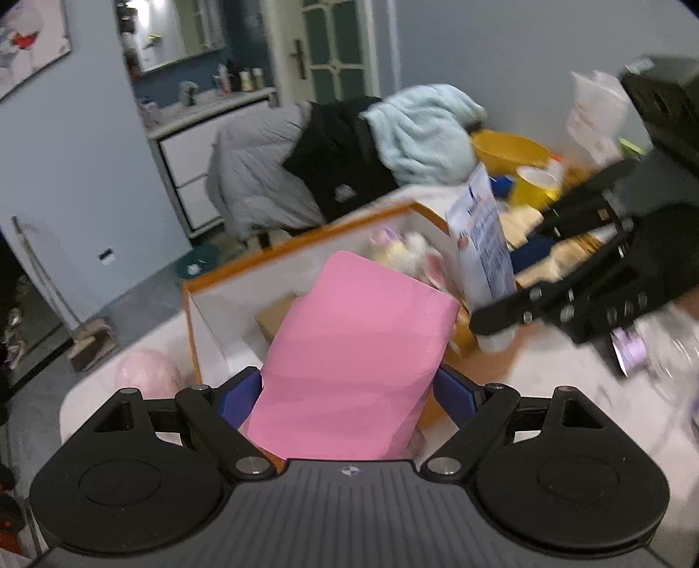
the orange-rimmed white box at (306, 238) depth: 35.8 centimeters
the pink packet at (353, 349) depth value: 12.5 centimeters
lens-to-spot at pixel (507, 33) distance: 61.5 centimeters
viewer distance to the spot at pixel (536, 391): 31.3 centimeters
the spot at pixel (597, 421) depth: 6.4 centimeters
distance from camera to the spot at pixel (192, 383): 36.6 centimeters
